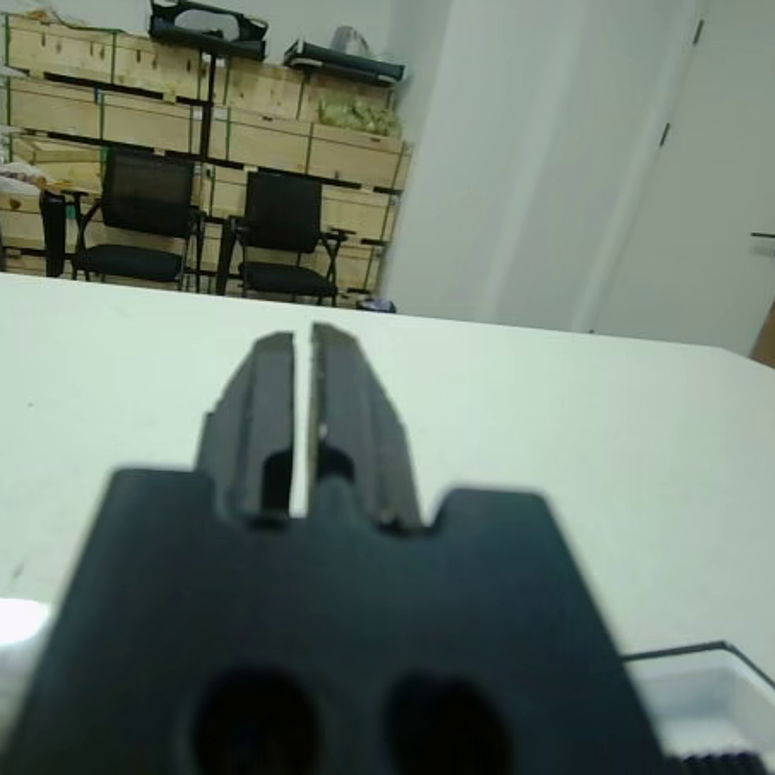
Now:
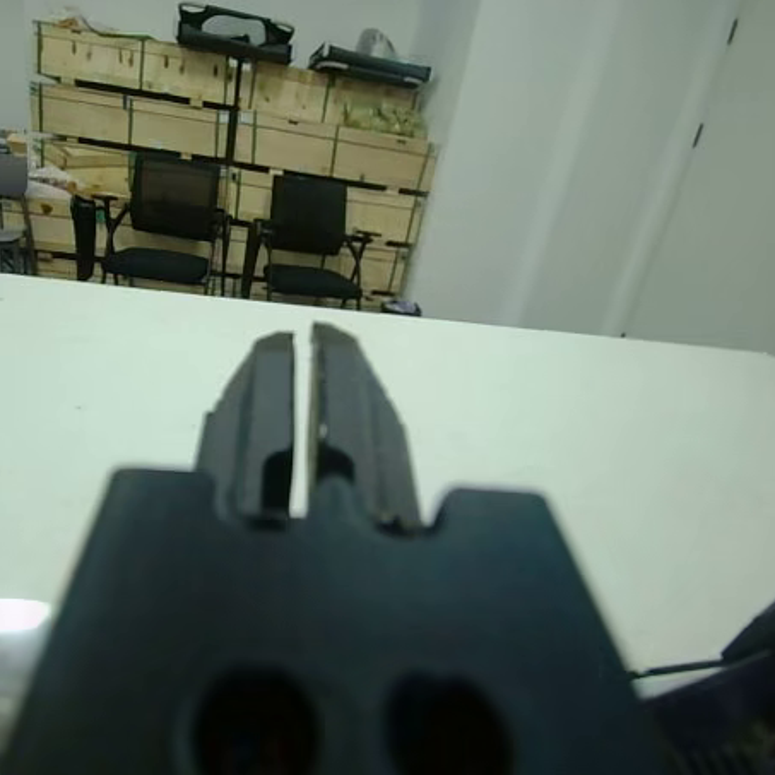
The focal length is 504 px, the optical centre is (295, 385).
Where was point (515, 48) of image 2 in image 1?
[487, 49]
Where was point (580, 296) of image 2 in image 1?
[550, 295]
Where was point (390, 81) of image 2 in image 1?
[364, 79]
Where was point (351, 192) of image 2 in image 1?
[326, 190]
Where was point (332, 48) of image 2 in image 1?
[306, 45]
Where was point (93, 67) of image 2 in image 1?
[63, 60]
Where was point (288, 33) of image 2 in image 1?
[261, 29]
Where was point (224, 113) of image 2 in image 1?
[198, 109]
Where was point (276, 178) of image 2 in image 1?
[250, 175]
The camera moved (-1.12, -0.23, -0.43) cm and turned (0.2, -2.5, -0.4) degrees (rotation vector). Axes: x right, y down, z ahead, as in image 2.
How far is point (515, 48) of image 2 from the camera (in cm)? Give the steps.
In image 1: (487, 49)
Lens distortion: small
Corrected for the turn = (487, 49) rotated by (-0.2, 2.5, 0.4) degrees = (515, 47)
Shift in y = 47 − 48 = -1 px, too small to triangulate
Depth by eye ≈ 221.9 cm
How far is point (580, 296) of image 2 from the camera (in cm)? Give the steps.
In image 1: (550, 295)
Lens distortion: small
Corrected for the turn = (550, 295) rotated by (-0.2, 2.5, 0.4) degrees = (579, 297)
Shift in x = 579 − 580 = -1 px, too small to triangulate
Depth by eye ≈ 257.5 cm
